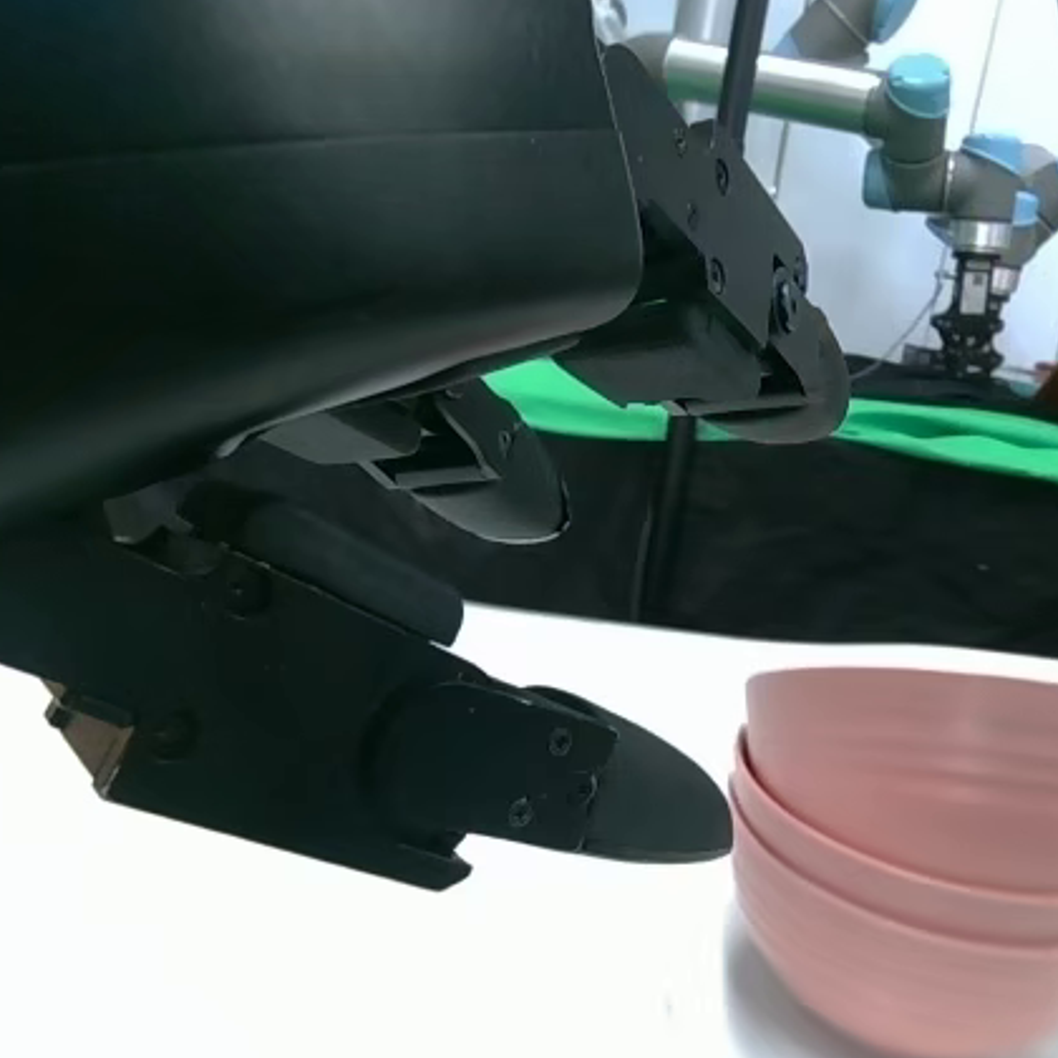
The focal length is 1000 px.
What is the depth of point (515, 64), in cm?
7.9
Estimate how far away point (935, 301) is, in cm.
134.2
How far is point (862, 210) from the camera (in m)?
1.99
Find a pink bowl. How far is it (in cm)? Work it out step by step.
Position in the image: (996, 782)
Edge pixels: (949, 877), (972, 676)
Apparent span = √((972 − 949)² + (877 − 676)²) = 202 px
Physical span ≈ 4.7 cm
Distance = focal length × physical span / apparent span = 1000 × 4.7 / 202 = 23.3 cm
